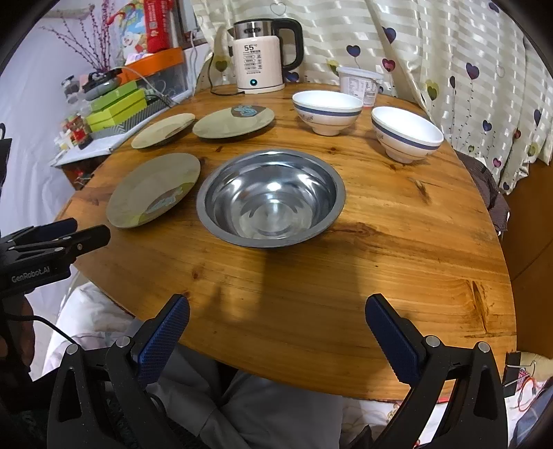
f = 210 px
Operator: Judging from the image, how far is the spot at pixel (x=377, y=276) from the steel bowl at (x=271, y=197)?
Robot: Around 5.1 inches
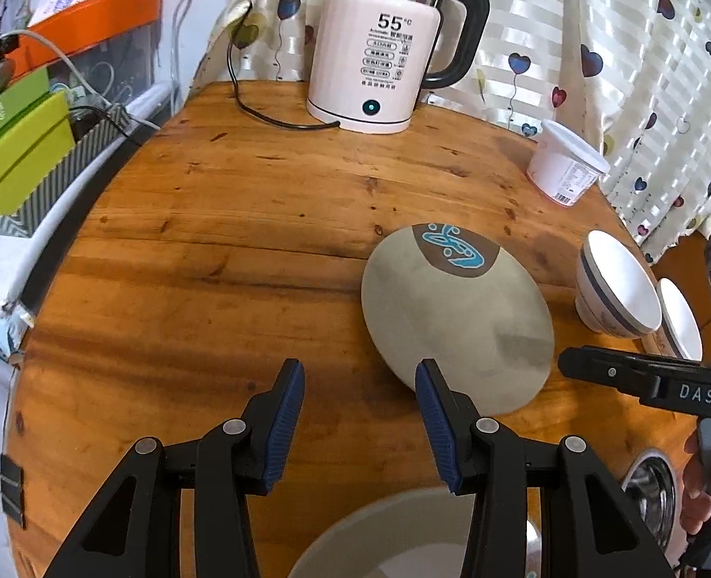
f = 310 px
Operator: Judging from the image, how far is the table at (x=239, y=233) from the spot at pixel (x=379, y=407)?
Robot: Around 6.2 inches
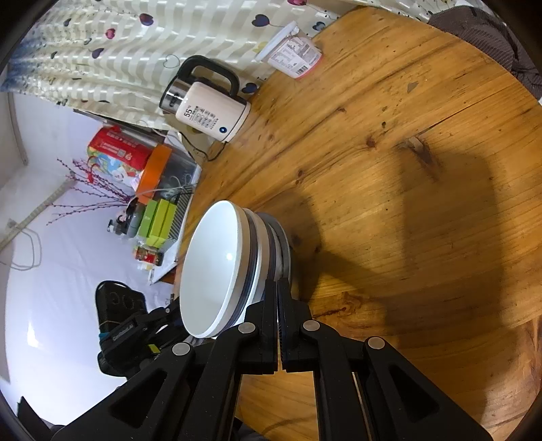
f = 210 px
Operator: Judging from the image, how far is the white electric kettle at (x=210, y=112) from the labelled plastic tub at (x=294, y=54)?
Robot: Around 11.1 inches
